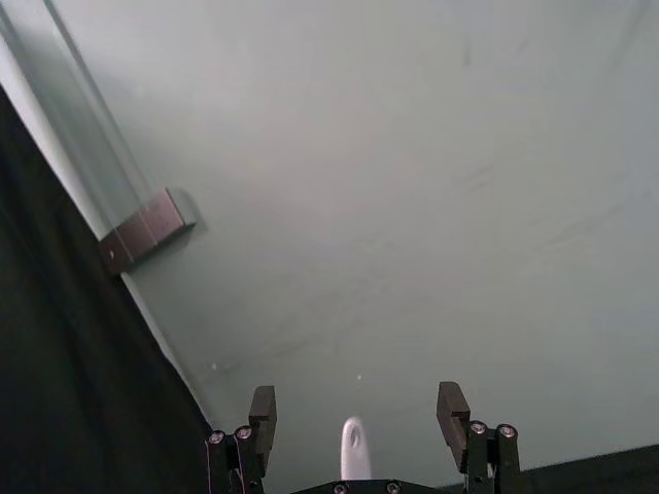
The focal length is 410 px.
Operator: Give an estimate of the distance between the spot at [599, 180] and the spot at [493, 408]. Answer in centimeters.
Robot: 41.4 cm
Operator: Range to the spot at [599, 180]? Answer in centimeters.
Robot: 58.9 cm
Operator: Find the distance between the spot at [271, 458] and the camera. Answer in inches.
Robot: 36.3 in
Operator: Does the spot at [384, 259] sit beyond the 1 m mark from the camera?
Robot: no
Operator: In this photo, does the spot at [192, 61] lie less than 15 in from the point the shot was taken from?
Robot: no
